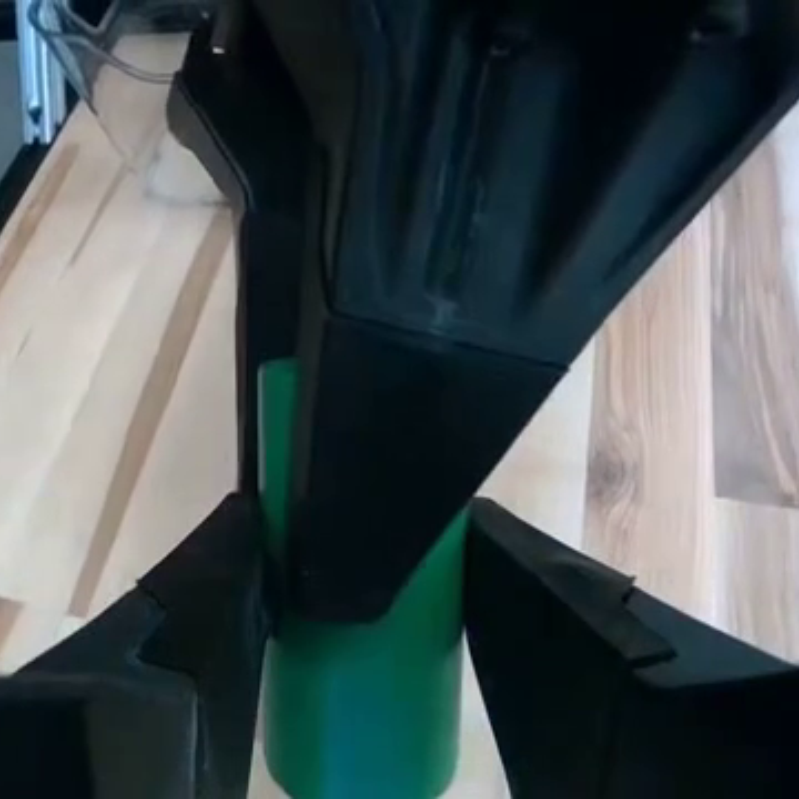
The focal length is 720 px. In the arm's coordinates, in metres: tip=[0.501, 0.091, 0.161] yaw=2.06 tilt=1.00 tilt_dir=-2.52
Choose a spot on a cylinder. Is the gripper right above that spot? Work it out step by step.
Cylinder: pixel (365, 700)
Where the gripper would land: (370, 528)
Error right in the picture ≈ -0.002 m
Error up in the picture ≈ -0.026 m
Picture right, in the arm's axes = (cos(yaw), sin(yaw)) = (cos(2.06), sin(2.06)) = (-0.470, 0.883)
Picture up, in the arm's axes = (-sin(yaw), cos(yaw)) = (-0.883, -0.470)
Move = error right * picture right + error up * picture up = -0.002 * (-0.470, 0.883) + (-0.026) * (-0.883, -0.470) = (0.024, 0.010) m
Goal = tip + move = (0.501, 0.091) + (0.024, 0.010) = (0.525, 0.101) m
Length of the move = sqrt(0.024^2 + 0.010^2) = 0.026 m
Lined up (within 0.02 m)? 0.026 >= 0.02, so no
